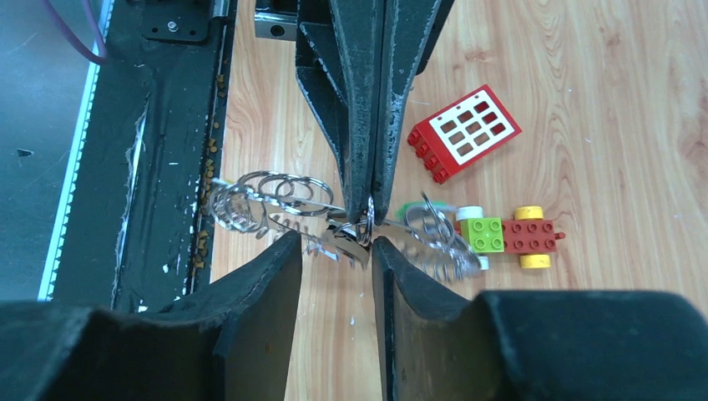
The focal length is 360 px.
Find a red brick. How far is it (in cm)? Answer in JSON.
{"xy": [463, 140], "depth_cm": 36.1}
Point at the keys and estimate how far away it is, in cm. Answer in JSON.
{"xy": [342, 238], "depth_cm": 13.8}
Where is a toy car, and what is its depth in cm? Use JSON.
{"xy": [509, 234], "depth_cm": 34.8}
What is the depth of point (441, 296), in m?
0.081
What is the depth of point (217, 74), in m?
0.391
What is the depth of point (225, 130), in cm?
37.8
